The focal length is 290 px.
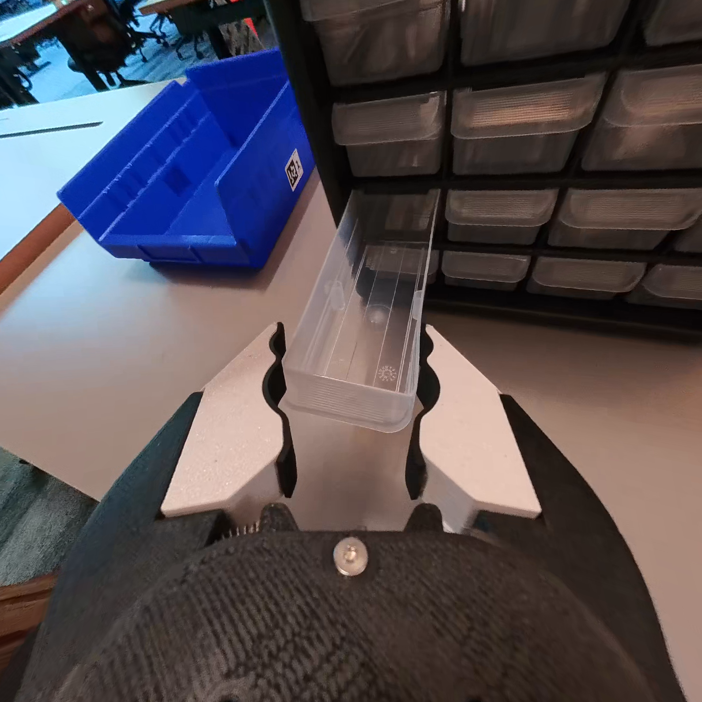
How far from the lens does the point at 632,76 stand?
4.30 inches

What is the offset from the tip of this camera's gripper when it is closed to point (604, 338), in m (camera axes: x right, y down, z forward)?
(0.185, 0.005, 0.062)

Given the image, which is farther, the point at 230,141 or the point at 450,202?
the point at 230,141

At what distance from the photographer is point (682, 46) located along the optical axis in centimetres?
10.1

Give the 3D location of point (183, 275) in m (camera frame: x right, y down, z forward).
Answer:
(-0.206, -0.093, 0.362)

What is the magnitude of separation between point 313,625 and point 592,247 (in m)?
0.223

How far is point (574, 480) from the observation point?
6.6cm

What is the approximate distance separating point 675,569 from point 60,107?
1.377m

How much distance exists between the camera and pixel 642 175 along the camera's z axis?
136 mm

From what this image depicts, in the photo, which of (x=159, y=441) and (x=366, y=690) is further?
(x=159, y=441)

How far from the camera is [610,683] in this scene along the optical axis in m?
0.038

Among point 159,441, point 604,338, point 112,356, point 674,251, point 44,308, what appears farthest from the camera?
point 44,308

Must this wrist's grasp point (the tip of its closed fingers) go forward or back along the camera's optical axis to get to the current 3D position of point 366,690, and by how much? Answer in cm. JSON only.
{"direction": "back", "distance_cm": 11.5}

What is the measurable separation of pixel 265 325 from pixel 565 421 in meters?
0.259

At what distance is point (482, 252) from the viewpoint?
19.9 centimetres

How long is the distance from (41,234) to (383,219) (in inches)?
23.50

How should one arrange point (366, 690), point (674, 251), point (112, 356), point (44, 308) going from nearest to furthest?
point (366, 690) < point (674, 251) < point (112, 356) < point (44, 308)

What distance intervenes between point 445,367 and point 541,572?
0.196ft

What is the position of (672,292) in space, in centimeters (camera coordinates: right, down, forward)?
(18.7, -3.4, 17.1)

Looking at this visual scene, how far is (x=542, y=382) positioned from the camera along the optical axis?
210mm

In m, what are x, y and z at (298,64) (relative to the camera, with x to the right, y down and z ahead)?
(-0.023, -0.126, 0.130)

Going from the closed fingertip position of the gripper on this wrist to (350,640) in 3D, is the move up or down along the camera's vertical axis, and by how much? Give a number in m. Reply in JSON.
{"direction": "down", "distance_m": 0.055}

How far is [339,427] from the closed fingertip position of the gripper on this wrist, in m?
0.105

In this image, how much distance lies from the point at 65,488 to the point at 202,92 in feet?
4.584

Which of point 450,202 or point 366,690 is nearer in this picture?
point 366,690

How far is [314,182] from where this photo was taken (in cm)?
39.6

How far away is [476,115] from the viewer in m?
0.130
